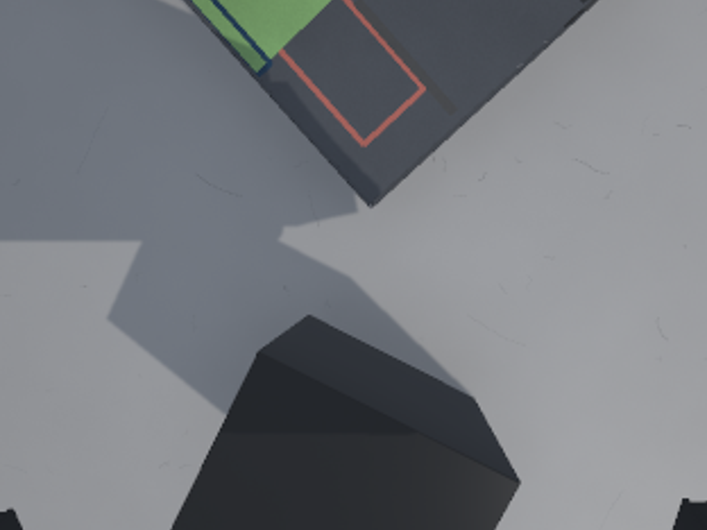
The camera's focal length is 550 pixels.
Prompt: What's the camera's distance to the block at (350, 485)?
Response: 11.3 centimeters.

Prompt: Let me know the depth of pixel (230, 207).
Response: 18.3 centimeters.

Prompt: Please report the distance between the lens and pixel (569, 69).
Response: 17.4 centimeters.

